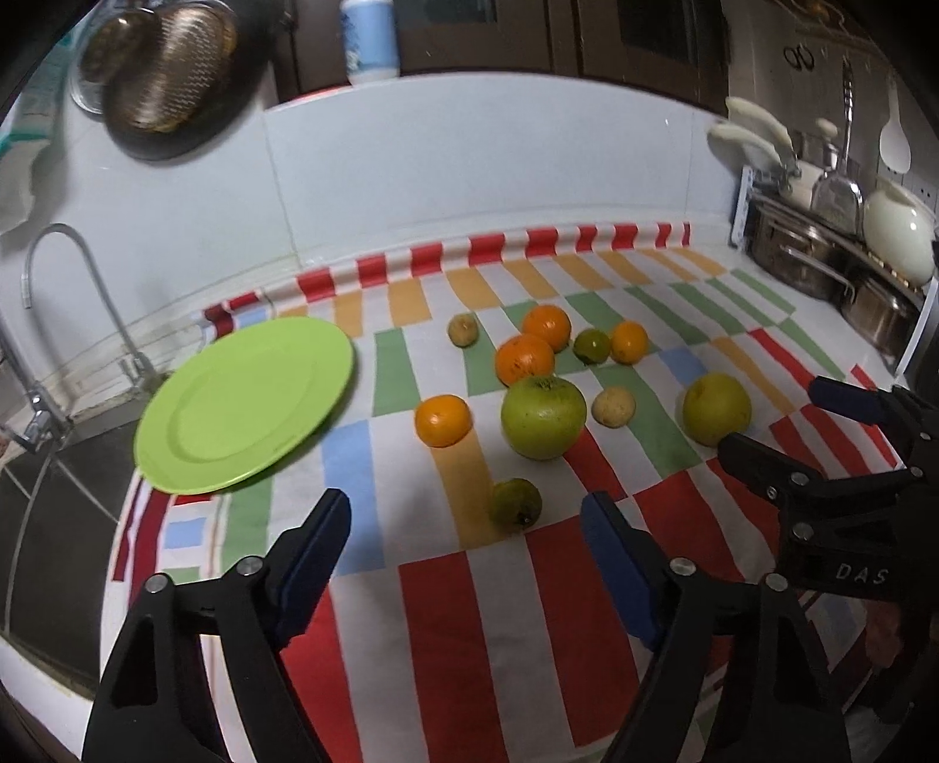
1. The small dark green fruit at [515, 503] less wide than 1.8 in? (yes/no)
yes
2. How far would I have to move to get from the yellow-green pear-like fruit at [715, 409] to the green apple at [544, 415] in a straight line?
about 4.4 in
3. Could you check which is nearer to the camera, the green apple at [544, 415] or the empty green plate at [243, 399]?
the green apple
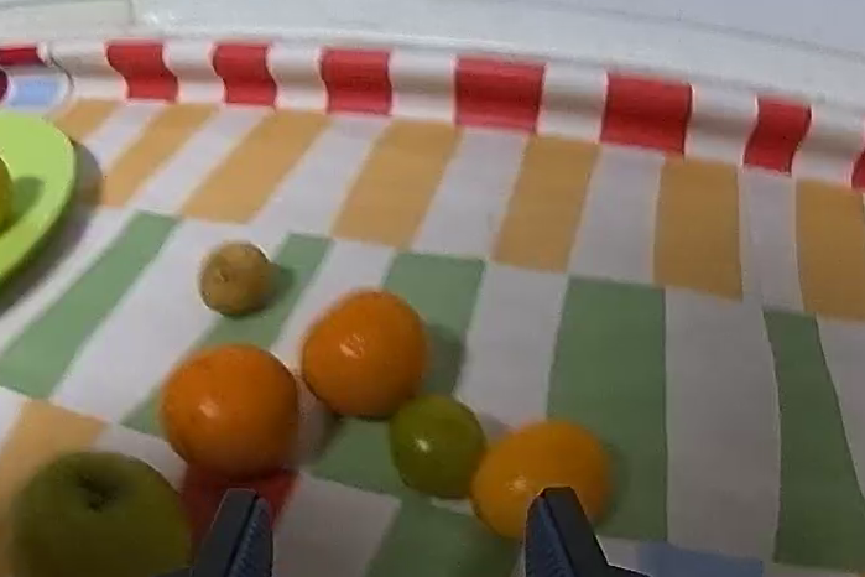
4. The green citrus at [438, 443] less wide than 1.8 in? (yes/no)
yes
